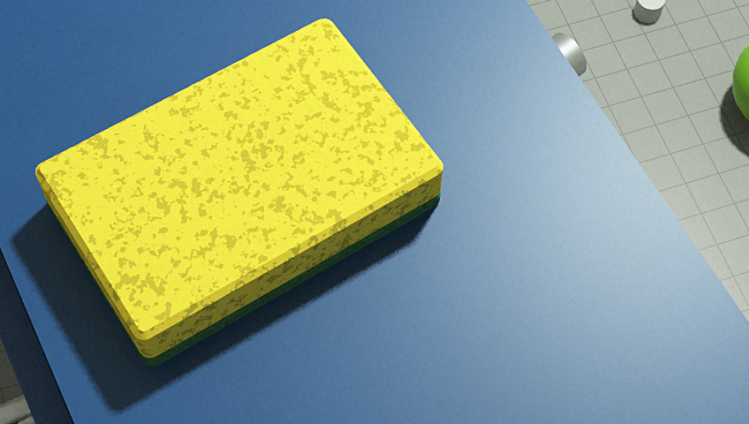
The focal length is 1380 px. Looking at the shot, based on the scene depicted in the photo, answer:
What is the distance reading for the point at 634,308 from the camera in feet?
1.484

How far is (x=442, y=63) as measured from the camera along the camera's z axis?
0.499 metres

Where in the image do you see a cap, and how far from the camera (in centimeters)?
[648,10], 95.5 centimeters

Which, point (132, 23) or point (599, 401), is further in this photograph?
point (132, 23)

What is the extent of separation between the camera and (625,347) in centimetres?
44.6

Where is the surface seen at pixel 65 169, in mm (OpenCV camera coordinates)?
(-100, -14, 448)

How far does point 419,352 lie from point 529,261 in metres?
0.050

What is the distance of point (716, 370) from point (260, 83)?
17.7cm

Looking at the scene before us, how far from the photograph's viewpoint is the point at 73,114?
1.598 ft

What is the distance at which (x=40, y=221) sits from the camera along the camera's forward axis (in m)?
0.466

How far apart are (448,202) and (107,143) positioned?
0.381ft

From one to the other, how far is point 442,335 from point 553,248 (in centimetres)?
4.9

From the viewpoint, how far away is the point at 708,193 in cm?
90.2

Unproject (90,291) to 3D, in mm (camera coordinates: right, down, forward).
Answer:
(-94, 26, 454)

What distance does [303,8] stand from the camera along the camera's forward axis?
1.674 ft

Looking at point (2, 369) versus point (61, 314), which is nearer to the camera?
point (61, 314)

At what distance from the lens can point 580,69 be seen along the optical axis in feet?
3.031
